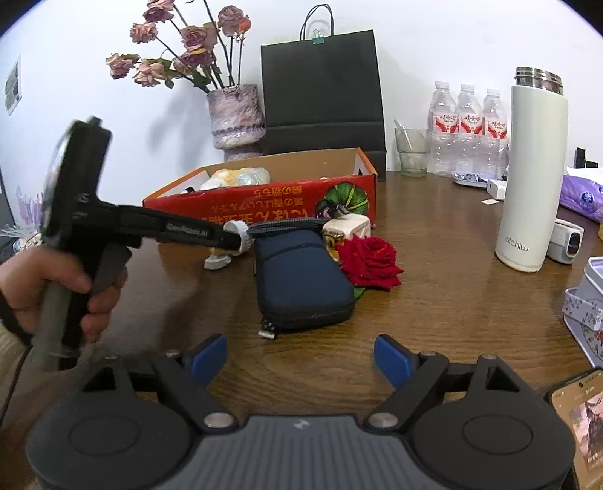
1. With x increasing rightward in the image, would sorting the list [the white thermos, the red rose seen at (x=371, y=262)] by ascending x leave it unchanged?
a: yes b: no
b: no
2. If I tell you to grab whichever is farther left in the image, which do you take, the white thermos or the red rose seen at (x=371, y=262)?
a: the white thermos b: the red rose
b: the red rose
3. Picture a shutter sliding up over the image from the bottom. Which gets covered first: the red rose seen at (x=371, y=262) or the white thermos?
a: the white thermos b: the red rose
b: the red rose
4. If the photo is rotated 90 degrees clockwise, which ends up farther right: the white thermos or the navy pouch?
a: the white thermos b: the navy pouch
a: the white thermos
